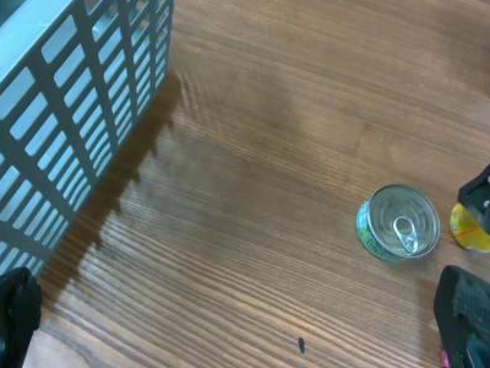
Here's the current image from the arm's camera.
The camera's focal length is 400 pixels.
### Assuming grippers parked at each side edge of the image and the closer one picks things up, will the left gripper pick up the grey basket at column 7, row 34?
Yes

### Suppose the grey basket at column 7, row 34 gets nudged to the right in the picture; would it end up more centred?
Yes

